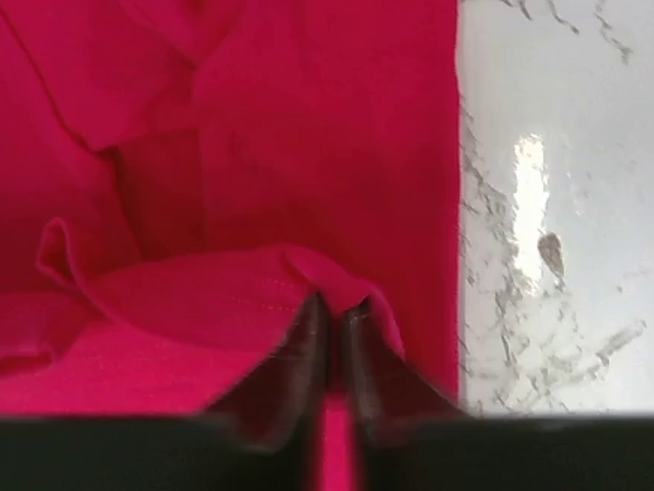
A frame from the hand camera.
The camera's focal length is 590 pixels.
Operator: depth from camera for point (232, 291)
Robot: 0.182 m
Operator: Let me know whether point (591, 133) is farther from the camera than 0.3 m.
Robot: no
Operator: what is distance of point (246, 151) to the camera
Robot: 0.179 m
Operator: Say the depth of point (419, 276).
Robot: 0.184 m
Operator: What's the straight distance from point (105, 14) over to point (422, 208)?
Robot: 0.110 m
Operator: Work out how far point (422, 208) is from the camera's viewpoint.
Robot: 0.178 m
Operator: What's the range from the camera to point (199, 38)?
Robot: 0.164 m
